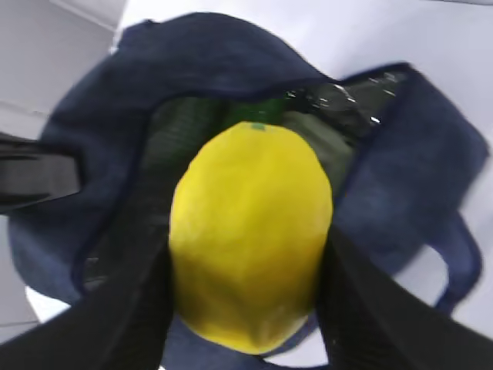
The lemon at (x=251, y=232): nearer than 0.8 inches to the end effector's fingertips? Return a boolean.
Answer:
false
